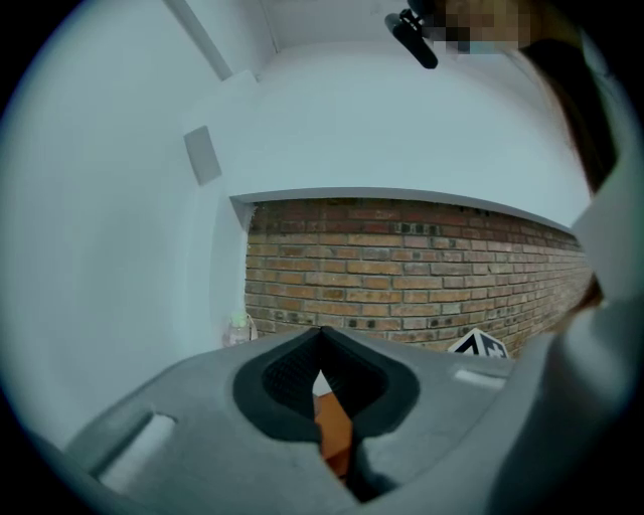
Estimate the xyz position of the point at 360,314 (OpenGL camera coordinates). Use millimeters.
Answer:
(162, -252, -605)

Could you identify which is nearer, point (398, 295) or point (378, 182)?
point (378, 182)

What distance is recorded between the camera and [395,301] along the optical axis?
590 mm

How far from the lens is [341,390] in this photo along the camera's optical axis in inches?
3.18

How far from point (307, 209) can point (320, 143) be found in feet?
0.960

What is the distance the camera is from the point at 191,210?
525mm

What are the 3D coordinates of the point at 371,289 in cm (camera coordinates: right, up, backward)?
(20.8, -14.5, -61.1)

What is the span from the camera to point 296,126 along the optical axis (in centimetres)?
56.3

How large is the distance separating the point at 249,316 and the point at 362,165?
742 millimetres

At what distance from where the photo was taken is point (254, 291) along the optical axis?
2.240 feet

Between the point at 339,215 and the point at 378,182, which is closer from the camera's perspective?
the point at 378,182

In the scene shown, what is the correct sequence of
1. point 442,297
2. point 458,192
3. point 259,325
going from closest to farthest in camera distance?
point 458,192 → point 442,297 → point 259,325

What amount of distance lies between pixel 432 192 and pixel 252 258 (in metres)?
0.826

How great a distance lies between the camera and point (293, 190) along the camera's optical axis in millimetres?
554

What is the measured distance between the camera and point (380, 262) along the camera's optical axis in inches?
24.26

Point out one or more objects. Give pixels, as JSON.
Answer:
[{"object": "orange box", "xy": [333, 432]}]

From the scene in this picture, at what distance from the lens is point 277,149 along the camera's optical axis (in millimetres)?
563

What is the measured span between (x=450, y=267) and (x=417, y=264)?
17.3 centimetres
